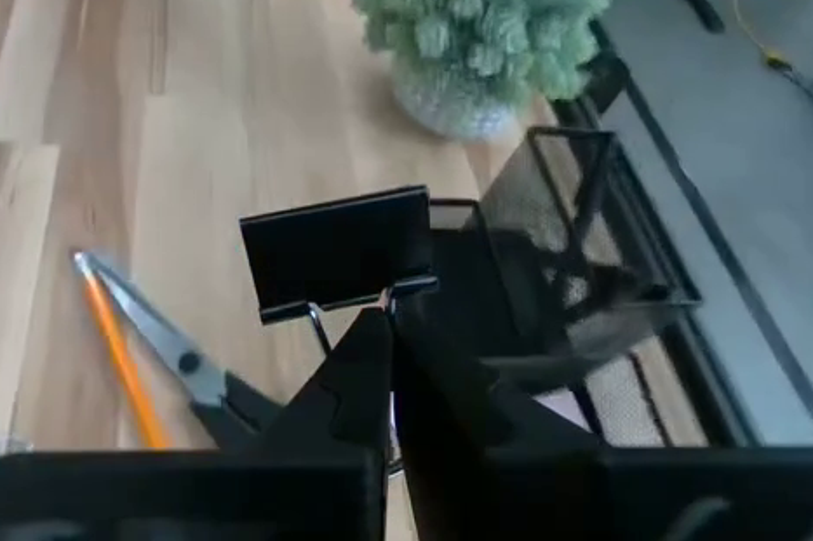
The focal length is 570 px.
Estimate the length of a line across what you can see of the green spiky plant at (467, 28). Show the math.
Actual size: about 13.8 cm
Endpoints: (364, 28), (589, 28)
Size in pixels = 589 - 364 = 225 px
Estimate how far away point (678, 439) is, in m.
0.32
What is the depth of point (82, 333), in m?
0.26
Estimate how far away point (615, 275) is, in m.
0.24
